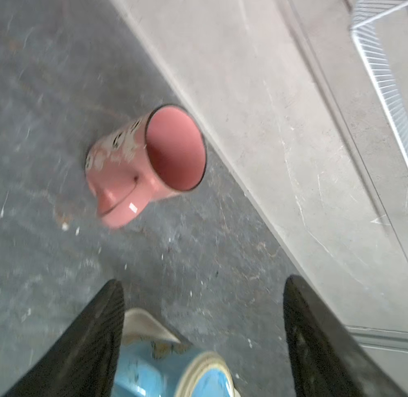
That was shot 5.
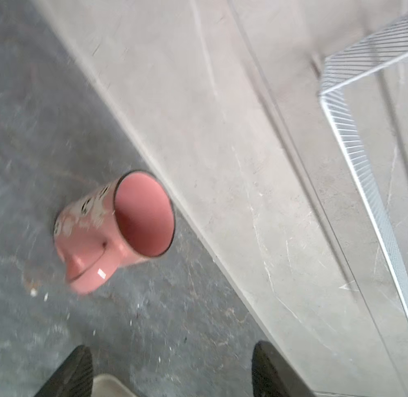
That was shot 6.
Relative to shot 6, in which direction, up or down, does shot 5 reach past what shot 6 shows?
down
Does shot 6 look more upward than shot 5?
yes
